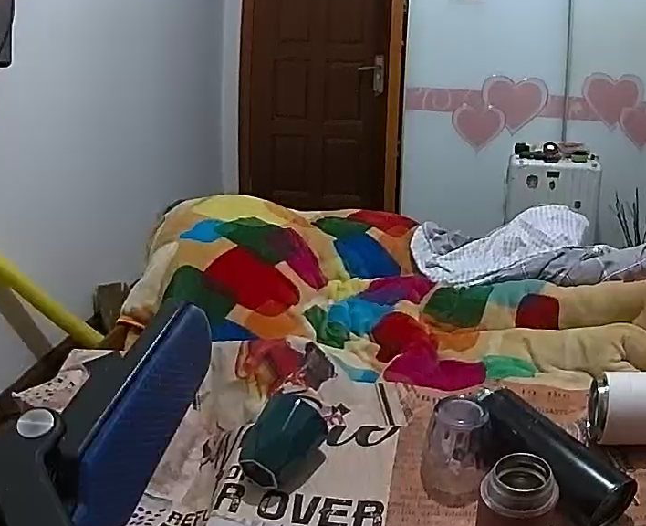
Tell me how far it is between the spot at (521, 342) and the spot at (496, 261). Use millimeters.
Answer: 338 mm.
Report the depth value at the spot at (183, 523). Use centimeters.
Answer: 50.3 cm.
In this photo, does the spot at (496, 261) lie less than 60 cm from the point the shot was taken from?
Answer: No.
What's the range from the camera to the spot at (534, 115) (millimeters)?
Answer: 2208 mm.
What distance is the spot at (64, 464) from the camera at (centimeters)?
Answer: 8.0 cm.
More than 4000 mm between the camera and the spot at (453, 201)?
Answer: No.
